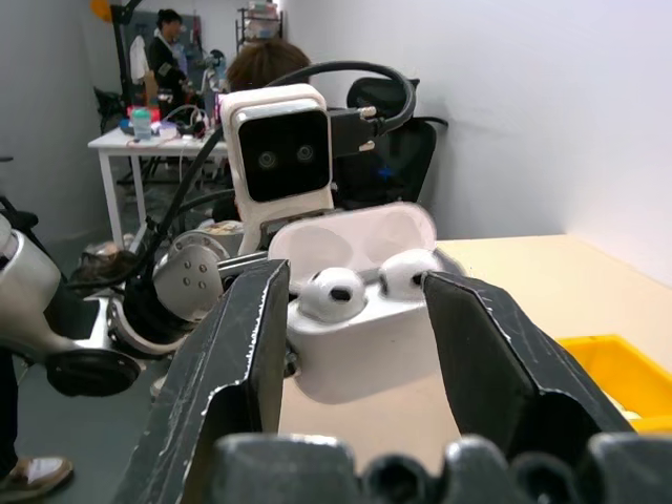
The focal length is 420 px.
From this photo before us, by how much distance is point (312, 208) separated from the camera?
7.38 inches

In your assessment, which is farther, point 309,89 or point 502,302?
point 309,89

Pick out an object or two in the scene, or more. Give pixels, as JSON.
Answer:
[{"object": "person", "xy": [167, 41]}]

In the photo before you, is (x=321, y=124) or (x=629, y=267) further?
(x=629, y=267)

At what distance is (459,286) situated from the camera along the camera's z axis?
0.082 m

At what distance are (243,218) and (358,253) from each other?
0.061 metres

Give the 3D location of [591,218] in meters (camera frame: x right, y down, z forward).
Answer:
(0.519, -0.064, 0.824)

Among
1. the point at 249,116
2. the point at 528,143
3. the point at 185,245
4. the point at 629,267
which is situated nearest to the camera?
the point at 249,116

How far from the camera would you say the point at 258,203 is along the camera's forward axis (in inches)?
7.34

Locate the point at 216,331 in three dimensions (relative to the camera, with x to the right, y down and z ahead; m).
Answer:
(-0.018, 0.013, 0.066)

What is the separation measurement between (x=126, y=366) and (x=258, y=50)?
92.0 cm

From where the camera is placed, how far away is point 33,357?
28.6cm

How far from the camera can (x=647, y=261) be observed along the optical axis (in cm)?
71.8

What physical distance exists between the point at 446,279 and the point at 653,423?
1.117 ft

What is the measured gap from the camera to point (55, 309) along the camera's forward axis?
0.938 feet

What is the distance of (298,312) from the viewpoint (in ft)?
0.512

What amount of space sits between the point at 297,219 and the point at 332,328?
0.066 meters

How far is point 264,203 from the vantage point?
0.186m
